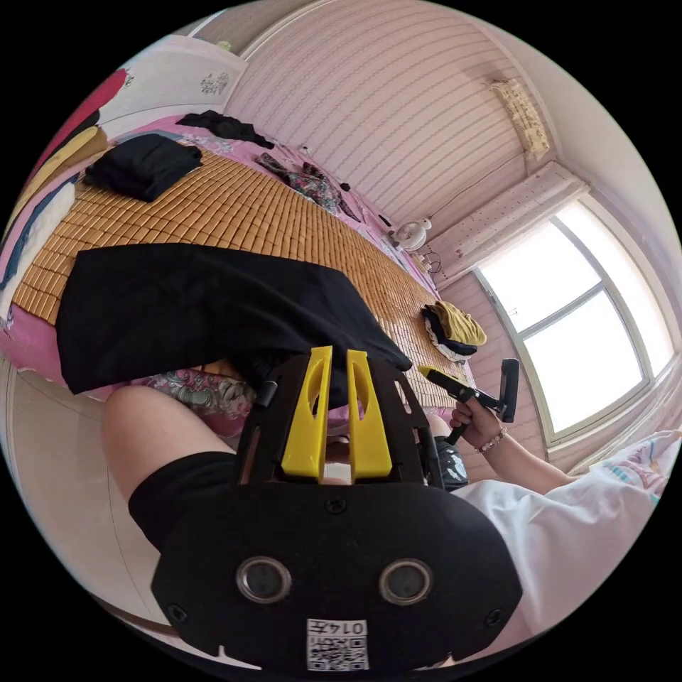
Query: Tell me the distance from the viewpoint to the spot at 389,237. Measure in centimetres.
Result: Somewhere near 133.1 centimetres.
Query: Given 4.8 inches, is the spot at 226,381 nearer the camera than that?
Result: Nope.
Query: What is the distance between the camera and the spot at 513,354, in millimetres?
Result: The camera is 1447 millimetres from the spot at 513,354.
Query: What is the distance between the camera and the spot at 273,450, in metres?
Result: Roughly 0.064 metres.
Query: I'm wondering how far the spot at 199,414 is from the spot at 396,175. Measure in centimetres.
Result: About 225.8 centimetres.
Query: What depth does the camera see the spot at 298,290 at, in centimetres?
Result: Depth: 39.4 centimetres.
